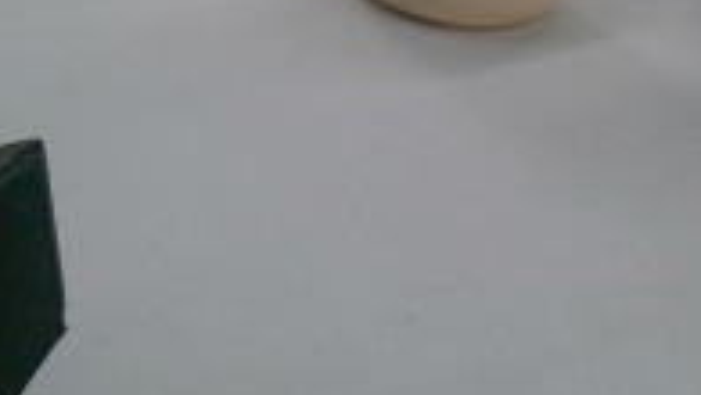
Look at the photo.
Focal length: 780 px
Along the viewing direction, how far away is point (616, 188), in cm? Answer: I'd estimate 25.6cm.
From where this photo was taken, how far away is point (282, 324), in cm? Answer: Looks like 19.4cm.
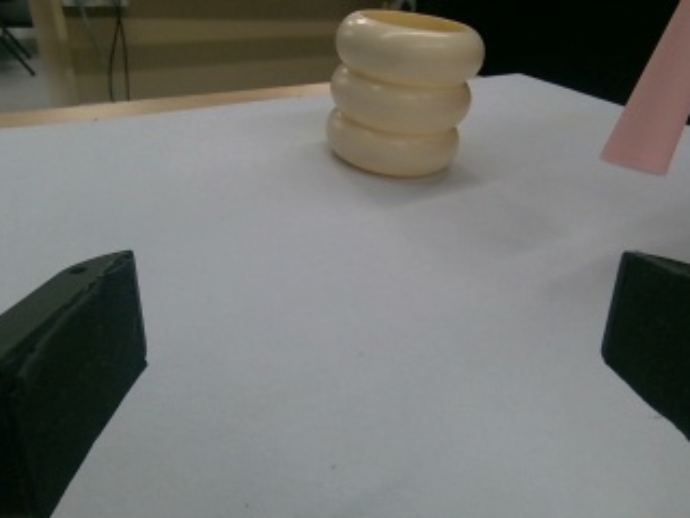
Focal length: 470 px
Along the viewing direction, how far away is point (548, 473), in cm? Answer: I'd estimate 16.4cm.
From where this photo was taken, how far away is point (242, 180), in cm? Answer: Looks like 31.6cm.
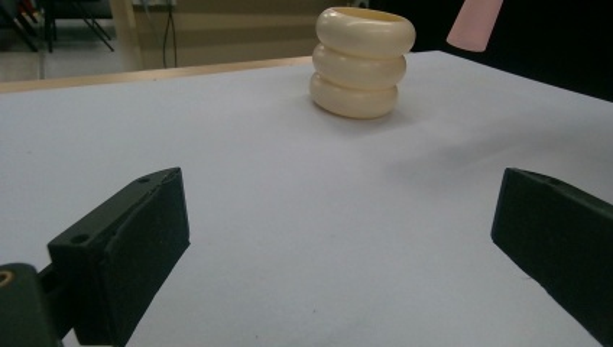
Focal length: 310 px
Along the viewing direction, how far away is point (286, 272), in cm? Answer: I'd estimate 17.2cm.
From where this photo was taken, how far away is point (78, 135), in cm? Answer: Looks like 26.2cm.
